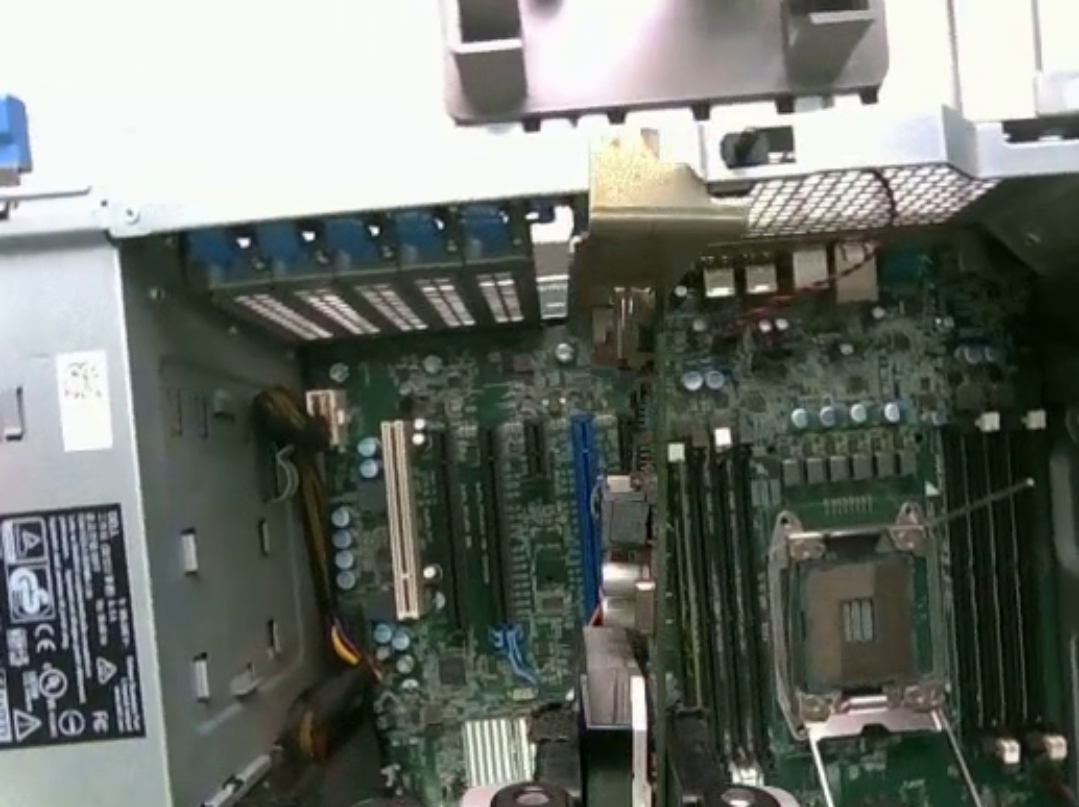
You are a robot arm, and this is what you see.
Measured from the camera, the white label seen at (84, 372) is 22 centimetres away.
